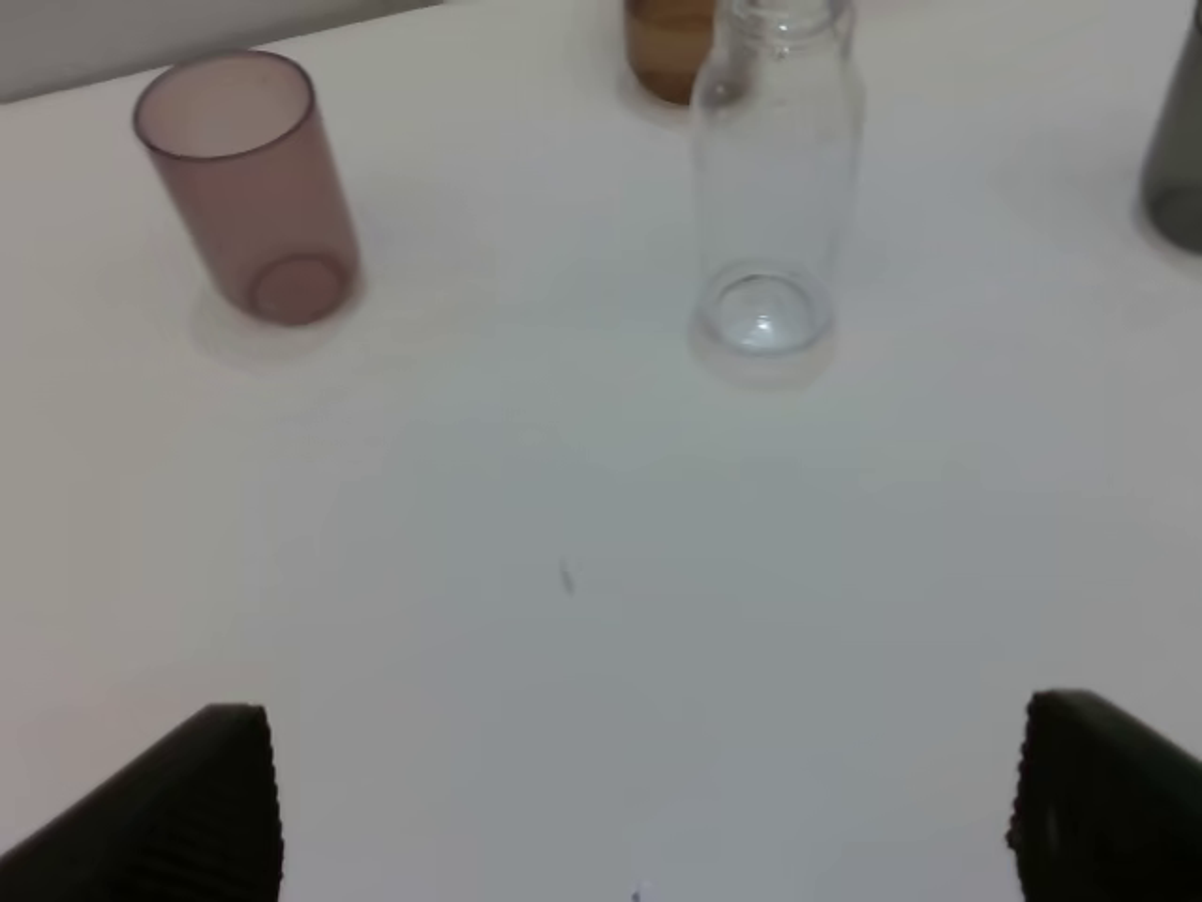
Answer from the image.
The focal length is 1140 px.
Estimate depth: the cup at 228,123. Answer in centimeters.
It's about 45.5 centimeters away.
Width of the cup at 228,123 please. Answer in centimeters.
Best guess: 5.9 centimeters.
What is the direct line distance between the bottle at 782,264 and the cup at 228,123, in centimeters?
That's roughly 22.5 centimeters.
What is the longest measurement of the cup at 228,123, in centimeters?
That's around 10.6 centimeters.
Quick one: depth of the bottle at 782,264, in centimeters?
44.9 centimeters from the camera.
